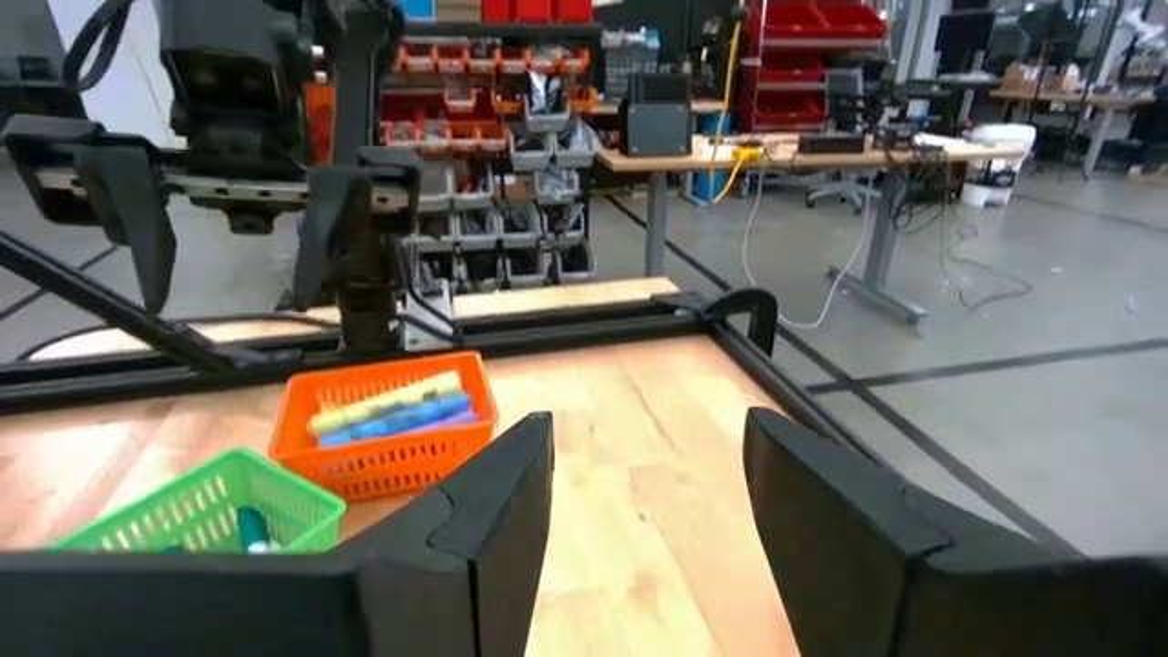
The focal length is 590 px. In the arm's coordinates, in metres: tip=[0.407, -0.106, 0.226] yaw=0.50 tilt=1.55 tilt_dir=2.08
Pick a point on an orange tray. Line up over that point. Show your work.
Orange tray: pixel (387, 429)
Where the gripper would land: below the picture
Gap right in the picture ≈ -0.158 m
Gap up in the picture ≈ 0.280 m
Picture right, in the arm's axes = (cos(yaw), sin(yaw)) = (cos(0.50), sin(0.50)) = (0.878, 0.479)
Picture up, in the arm's axes = (-sin(yaw), cos(yaw)) = (-0.479, 0.878)
Move = gap right × picture right + gap up × picture up = -0.158 × (0.878, 0.479) + 0.280 × (-0.479, 0.878) = (-0.273, 0.170) m
New position = tip + move = (0.407, -0.106) + (-0.273, 0.170) = (0.134, 0.064) m
Distance to move = √((-0.273)² + 0.170²) = 0.322 m
Lined up already (within 0.02 m)? 0.322 ≥ 0.02, so no
